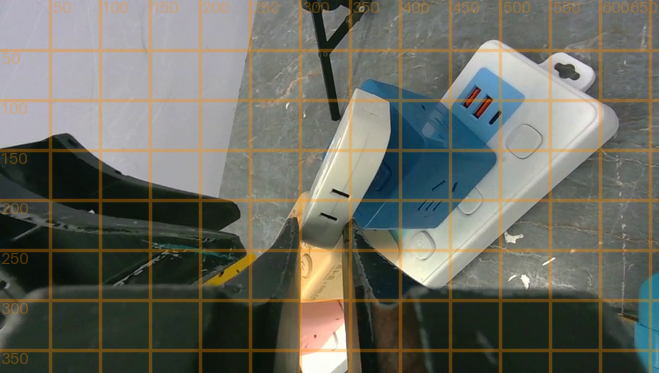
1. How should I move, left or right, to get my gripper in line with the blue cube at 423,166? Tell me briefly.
It's right for the blue cube at 423,166.
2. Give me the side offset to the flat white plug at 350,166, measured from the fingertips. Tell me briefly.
0.010 metres right, more or less.
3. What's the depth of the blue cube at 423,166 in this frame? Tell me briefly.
Maybe 0.151 metres.
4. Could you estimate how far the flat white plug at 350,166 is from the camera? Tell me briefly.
About 0.121 metres from the camera.
